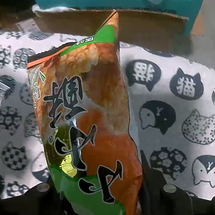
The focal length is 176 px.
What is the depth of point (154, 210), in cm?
6.8
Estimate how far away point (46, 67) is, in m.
0.09
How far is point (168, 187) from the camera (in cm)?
7.7
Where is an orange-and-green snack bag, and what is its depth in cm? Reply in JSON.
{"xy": [86, 131], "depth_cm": 7.5}
